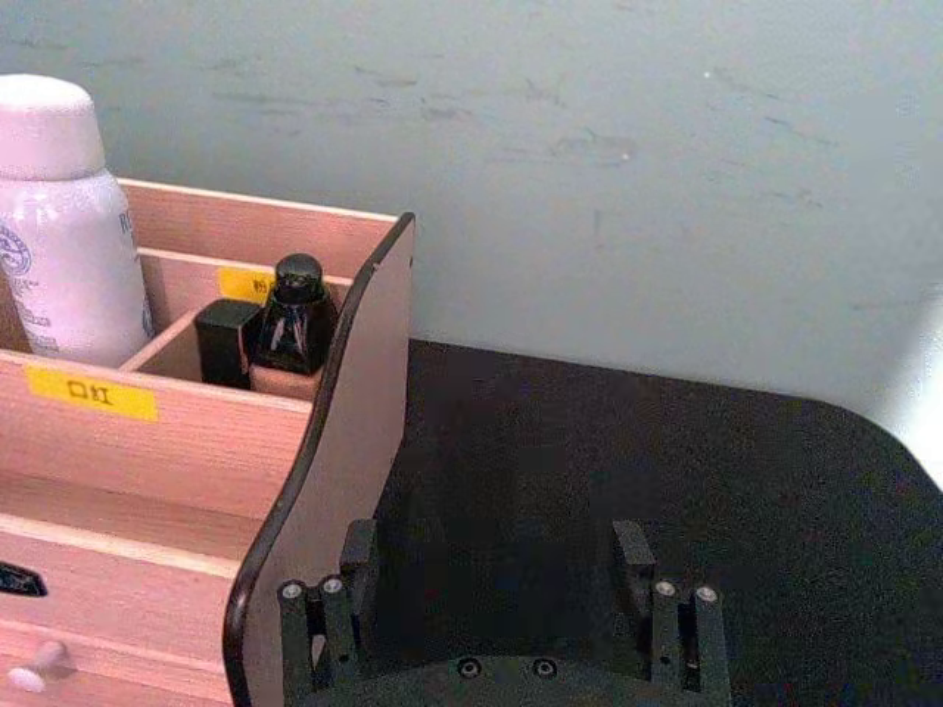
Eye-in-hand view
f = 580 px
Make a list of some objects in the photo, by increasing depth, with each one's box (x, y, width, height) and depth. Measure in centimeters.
white spray bottle: [0, 75, 153, 292], 20.5 cm
black glass bottle: [253, 253, 84, 121], 20.8 cm
wooden desktop organizer: [0, 181, 414, 526], 22.9 cm

